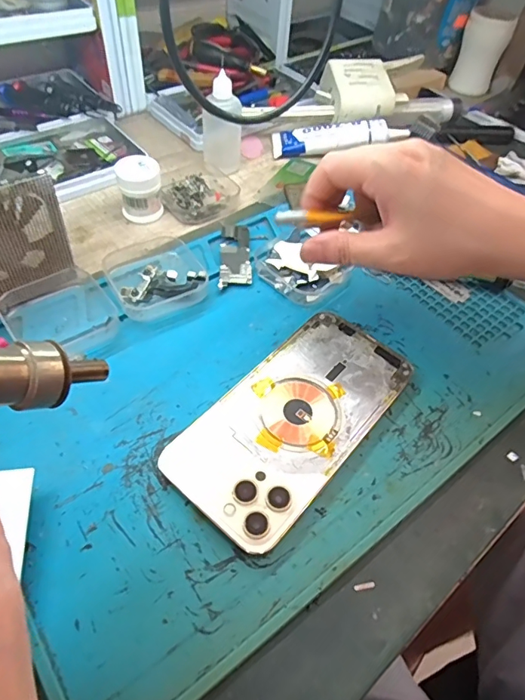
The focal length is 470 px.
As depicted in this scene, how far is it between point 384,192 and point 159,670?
0.26 meters

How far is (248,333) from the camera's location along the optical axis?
1.068 feet

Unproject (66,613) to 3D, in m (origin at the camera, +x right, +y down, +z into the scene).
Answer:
(-0.089, 0.120, 0.213)

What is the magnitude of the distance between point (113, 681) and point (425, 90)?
63.4 centimetres

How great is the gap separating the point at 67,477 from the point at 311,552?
0.441 ft

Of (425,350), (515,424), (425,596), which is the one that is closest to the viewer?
(425,596)

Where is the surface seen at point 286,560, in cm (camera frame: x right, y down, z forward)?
(1.2, 10.5, 23.4)

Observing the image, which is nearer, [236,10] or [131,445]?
[131,445]

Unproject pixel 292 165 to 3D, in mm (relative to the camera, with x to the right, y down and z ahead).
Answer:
(29, -176, 450)

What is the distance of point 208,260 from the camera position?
0.36m

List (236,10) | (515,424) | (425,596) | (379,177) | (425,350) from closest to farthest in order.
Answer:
(425,596) < (379,177) < (515,424) < (425,350) < (236,10)

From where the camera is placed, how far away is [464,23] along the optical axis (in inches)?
21.82

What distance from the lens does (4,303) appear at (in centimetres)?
30.3

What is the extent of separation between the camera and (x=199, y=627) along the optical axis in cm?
21.3

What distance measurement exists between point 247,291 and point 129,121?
0.873 ft

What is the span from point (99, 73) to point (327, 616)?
507mm

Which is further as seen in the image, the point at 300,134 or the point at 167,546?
the point at 300,134

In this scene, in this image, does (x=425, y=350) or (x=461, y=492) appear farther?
(x=425, y=350)

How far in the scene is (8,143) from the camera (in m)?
0.43

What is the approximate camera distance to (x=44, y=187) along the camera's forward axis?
0.28m

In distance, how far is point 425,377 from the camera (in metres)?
0.31

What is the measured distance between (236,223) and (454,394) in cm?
22.1

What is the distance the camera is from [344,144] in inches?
18.11
